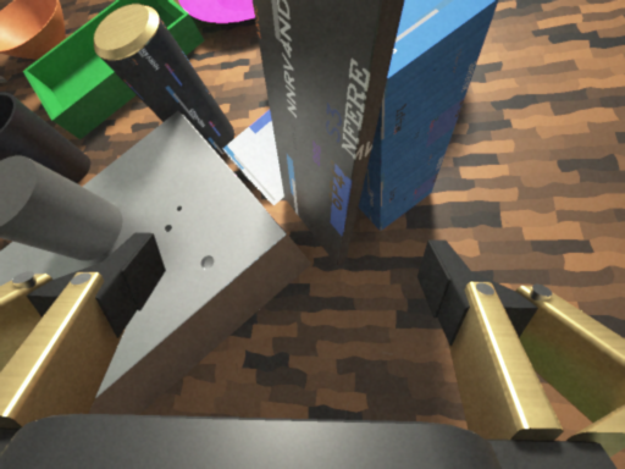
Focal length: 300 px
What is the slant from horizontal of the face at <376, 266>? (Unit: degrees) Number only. 0
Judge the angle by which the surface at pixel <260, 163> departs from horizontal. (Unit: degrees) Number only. 25
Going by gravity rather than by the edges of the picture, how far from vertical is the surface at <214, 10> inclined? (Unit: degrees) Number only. 68
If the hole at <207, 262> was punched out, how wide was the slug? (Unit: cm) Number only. 1.0
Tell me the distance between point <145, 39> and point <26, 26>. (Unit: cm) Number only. 46.3
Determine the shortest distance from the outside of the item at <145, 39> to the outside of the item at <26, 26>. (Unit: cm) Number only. 29.2
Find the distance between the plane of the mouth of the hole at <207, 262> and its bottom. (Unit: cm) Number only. 0.4
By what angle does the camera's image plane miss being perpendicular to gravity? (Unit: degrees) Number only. 23
